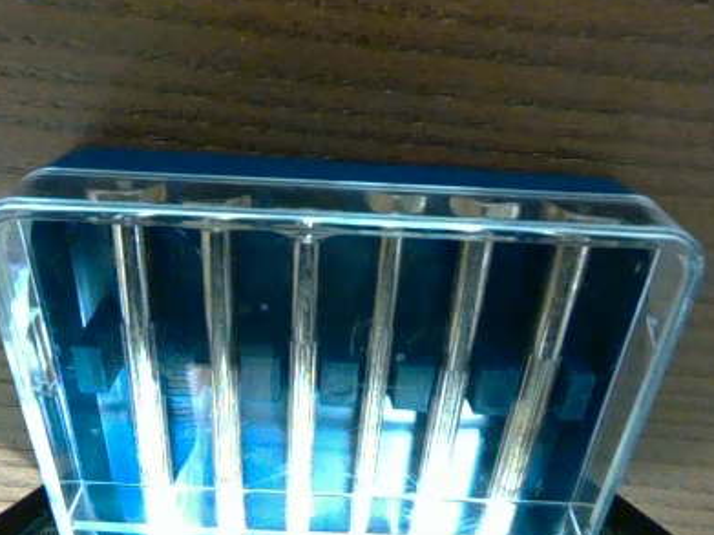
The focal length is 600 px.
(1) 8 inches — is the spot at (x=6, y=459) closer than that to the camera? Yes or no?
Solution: yes
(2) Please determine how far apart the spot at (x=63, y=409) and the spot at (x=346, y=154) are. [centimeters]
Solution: approximately 4.3 centimeters
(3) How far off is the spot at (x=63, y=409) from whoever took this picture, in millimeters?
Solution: approximately 62 millimeters
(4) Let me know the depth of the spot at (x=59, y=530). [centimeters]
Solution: approximately 6.9 centimeters
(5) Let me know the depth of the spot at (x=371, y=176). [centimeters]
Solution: approximately 6.7 centimeters
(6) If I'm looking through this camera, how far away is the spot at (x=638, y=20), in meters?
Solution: approximately 0.064 meters
